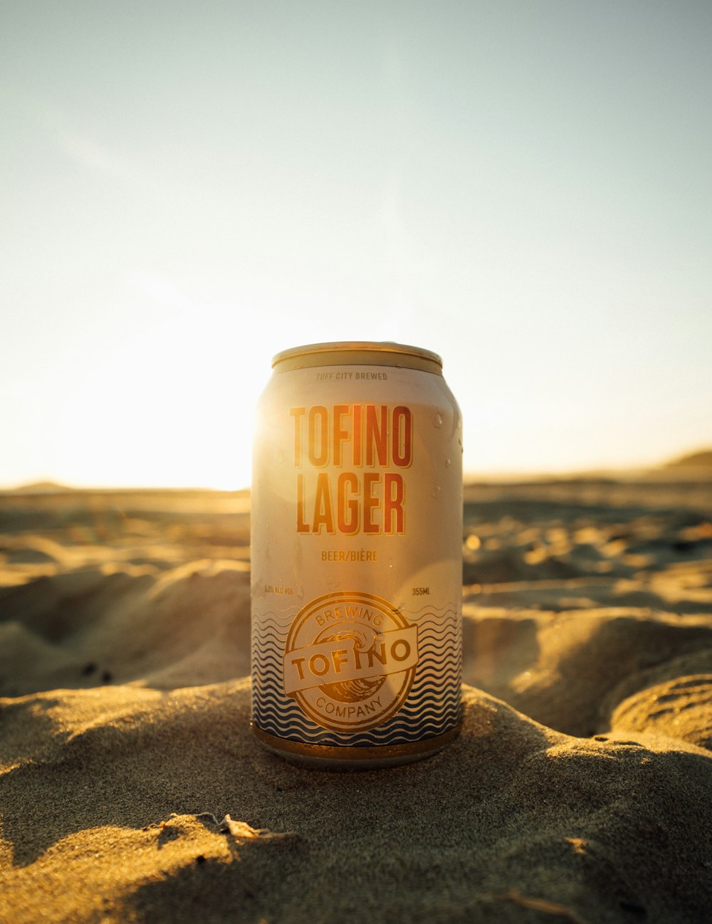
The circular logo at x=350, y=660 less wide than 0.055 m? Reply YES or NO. YES.
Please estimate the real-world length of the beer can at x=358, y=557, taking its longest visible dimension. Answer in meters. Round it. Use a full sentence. The overall length of the beer can at x=358, y=557 works out to 0.13 m.
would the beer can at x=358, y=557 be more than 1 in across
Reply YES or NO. YES.
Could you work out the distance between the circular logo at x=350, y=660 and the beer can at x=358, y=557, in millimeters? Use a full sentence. The distance from the circular logo at x=350, y=660 to the beer can at x=358, y=557 is 31 mm.
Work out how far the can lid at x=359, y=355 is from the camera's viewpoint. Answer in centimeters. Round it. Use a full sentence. The z-distance from the camera to the can lid at x=359, y=355 is 27 cm.
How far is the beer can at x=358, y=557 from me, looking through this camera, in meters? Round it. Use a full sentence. In this image, the depth of the beer can at x=358, y=557 is roughly 0.26 m.
